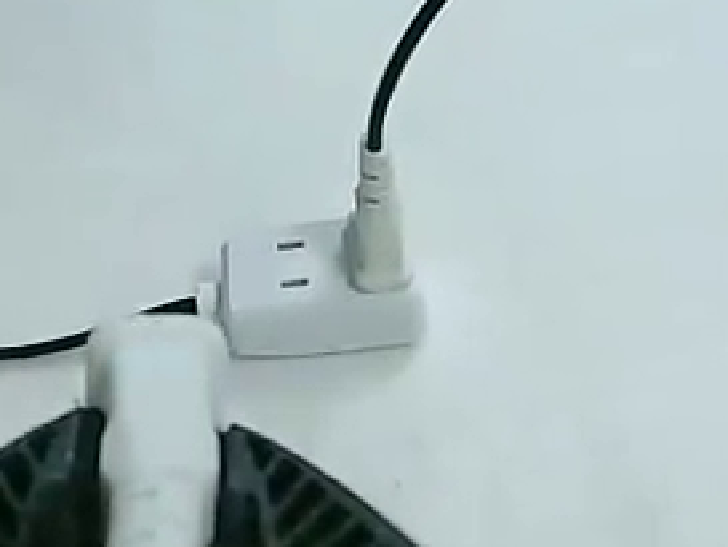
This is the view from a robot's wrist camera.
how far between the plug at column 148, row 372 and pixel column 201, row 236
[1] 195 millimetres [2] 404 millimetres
1
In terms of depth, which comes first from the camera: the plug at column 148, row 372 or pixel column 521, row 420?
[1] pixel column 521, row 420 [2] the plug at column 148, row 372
2
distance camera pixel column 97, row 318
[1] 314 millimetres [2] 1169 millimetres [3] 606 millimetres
1
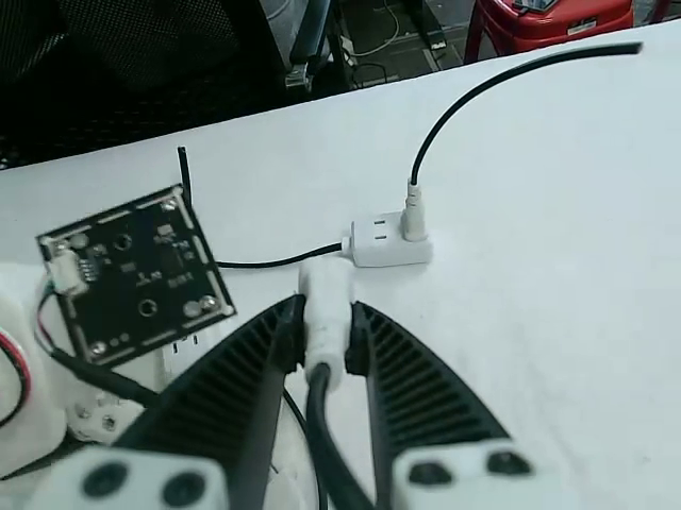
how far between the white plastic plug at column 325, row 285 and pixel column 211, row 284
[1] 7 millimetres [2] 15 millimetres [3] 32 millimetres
3
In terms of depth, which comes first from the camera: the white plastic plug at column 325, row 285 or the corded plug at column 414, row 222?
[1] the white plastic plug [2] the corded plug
1
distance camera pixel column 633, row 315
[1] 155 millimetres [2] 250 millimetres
2
